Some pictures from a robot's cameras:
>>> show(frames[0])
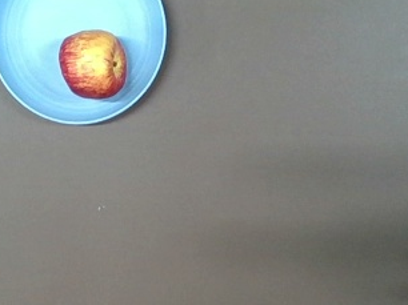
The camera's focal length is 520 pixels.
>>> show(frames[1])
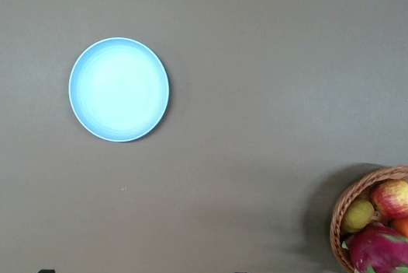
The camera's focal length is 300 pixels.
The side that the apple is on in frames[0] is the left.
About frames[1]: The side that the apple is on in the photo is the right.
